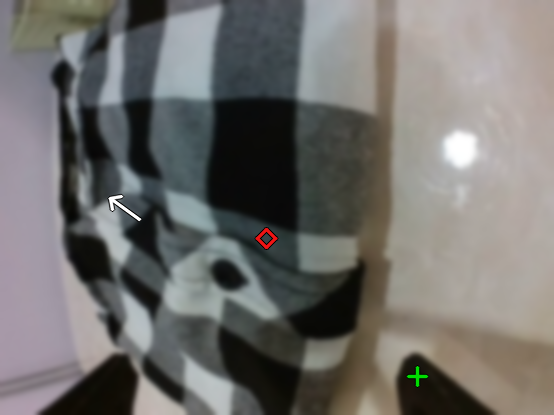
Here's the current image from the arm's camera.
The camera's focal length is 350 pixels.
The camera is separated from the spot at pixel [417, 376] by 3.3 in.
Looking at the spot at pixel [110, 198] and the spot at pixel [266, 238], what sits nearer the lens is the spot at pixel [266, 238].
